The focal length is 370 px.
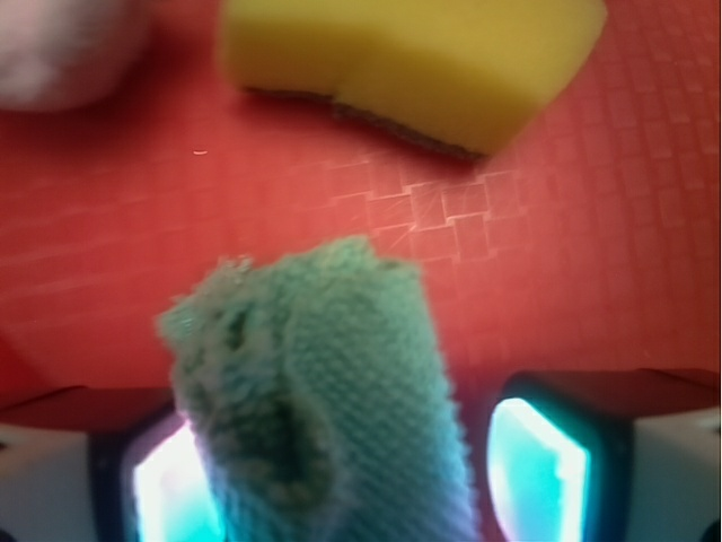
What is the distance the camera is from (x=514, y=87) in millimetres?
57

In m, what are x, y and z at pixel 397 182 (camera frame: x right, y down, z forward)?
(0.012, -0.020, 0.080)

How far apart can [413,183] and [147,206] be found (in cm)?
5.7

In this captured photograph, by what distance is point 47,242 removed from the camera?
77 millimetres

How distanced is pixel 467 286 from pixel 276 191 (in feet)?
0.150

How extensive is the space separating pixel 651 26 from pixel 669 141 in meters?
0.032

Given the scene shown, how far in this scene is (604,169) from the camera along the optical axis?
8.2 cm

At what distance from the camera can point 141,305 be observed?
78 mm

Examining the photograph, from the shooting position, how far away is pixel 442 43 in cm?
5.6

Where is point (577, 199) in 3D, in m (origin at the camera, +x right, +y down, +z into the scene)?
(0.053, -0.017, 0.081)

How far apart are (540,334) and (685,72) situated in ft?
0.261

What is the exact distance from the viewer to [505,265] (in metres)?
0.080

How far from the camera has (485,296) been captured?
0.262 ft

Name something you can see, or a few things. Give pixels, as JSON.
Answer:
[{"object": "cloth", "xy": [327, 385]}]

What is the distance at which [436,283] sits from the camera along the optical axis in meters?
0.080
